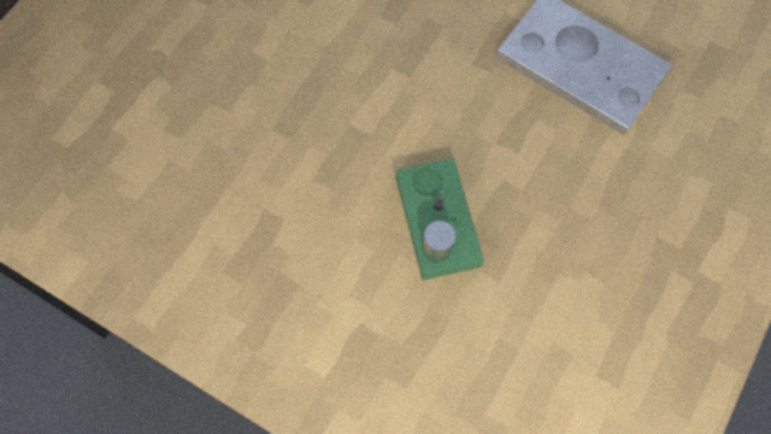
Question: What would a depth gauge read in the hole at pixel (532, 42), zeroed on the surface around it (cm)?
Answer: ~0.8 cm

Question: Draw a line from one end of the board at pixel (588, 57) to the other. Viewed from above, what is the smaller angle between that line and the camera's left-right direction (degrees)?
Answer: ~36°

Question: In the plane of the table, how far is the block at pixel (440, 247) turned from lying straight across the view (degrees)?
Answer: ~77°

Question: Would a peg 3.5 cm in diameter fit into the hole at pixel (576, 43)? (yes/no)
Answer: yes

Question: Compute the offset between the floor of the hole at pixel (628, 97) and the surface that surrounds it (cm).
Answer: ~0.7 cm

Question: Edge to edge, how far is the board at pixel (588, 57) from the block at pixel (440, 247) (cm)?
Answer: ~15.4 cm

